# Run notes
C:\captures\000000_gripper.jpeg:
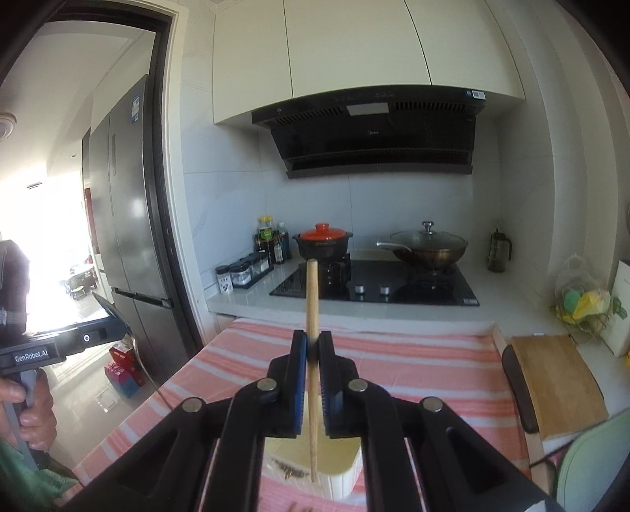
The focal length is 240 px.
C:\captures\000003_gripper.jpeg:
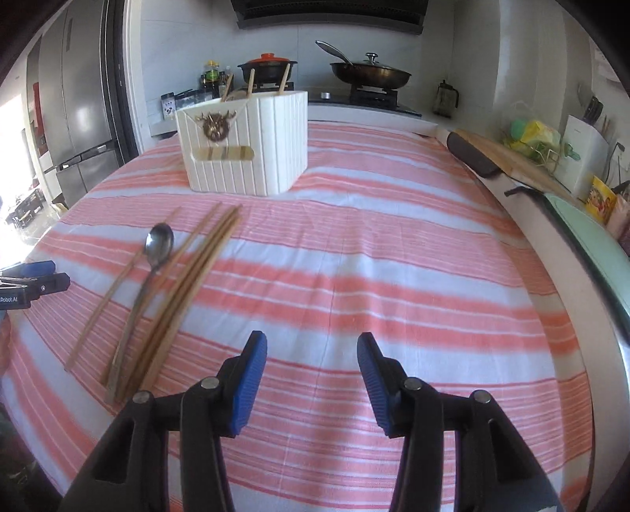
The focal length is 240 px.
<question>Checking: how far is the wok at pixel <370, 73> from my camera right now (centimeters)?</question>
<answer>61.5</answer>
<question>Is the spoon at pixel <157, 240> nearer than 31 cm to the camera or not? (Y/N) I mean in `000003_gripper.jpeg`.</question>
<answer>Y.</answer>
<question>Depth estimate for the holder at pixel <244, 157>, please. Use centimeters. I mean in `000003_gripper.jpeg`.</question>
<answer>25.7</answer>
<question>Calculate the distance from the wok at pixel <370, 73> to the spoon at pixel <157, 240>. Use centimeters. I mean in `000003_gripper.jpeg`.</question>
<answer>86.4</answer>
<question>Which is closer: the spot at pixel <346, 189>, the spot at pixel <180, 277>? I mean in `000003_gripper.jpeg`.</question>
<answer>spot at pixel <180, 277></answer>
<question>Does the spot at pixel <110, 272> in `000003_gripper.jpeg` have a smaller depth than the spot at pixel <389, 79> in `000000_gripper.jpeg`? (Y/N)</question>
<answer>Y.</answer>
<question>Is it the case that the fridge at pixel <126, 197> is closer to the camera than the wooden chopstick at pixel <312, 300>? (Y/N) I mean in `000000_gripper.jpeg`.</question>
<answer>N.</answer>
